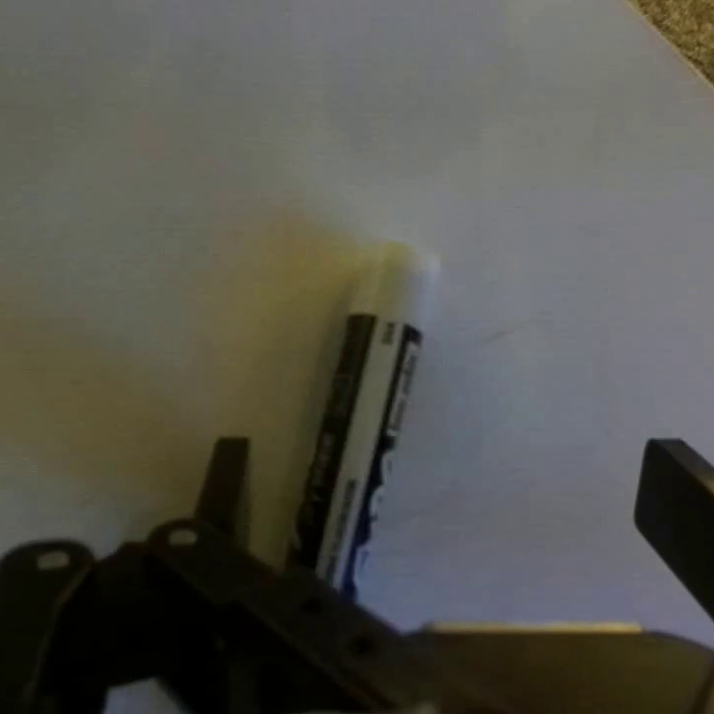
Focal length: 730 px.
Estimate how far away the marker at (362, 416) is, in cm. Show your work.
True size ≈ 1.8 cm
Endpoints: (326, 408), (399, 426)
Apparent size = √((399 − 326)² + (426 − 408)²) = 75 px
Depth = focal length × true size ÷ apparent size = 730 × 1.8 ÷ 75 = 17.5 cm
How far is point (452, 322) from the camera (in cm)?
18.3
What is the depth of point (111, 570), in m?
0.111
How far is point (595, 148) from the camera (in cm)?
19.6
